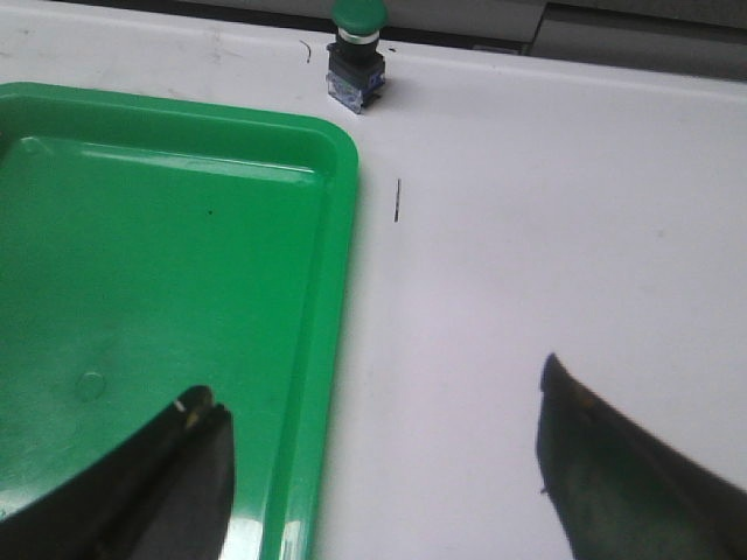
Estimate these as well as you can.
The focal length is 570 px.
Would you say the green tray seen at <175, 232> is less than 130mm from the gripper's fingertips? No
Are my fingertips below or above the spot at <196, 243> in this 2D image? Below
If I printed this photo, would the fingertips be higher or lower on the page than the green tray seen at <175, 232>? Lower
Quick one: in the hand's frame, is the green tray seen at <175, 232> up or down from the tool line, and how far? Down 39mm
